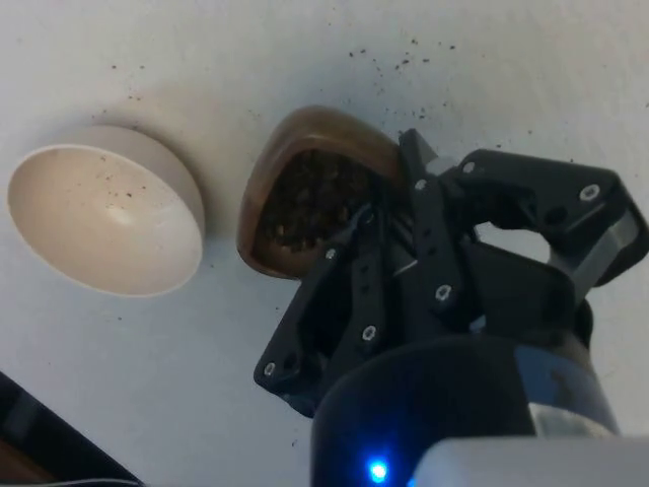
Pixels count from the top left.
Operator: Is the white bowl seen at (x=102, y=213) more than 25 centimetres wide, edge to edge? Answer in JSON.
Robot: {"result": false}
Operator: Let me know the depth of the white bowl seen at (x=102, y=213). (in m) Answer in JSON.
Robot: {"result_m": 0.429}
